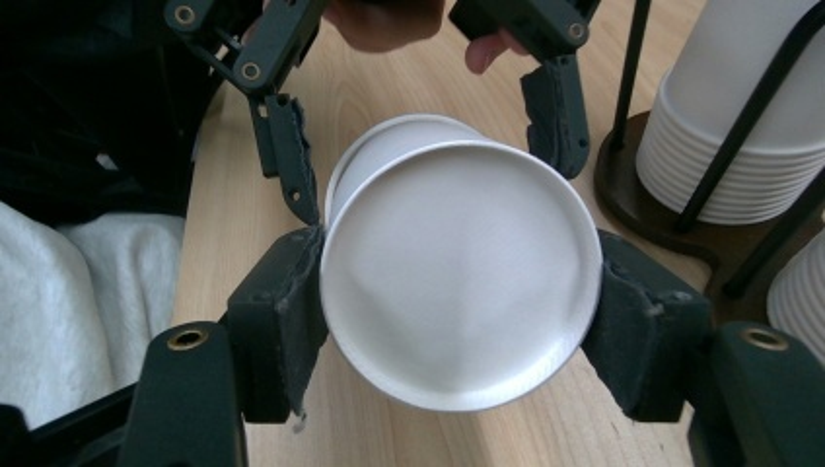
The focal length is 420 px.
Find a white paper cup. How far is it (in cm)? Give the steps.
Pixel: (462, 257)
Opposite edges: (322, 262), (600, 262)
Size in pixels = 600 − 322 = 278 px
Physical size ≈ 5.2 cm
Depth = focal length × physical size ÷ size in pixels = 420 × 5.2 ÷ 278 = 7.9 cm
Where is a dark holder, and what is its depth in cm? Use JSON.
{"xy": [732, 255], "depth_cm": 19.7}
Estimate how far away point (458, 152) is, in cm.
7.4
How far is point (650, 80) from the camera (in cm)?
29.7
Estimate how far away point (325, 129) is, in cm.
32.9
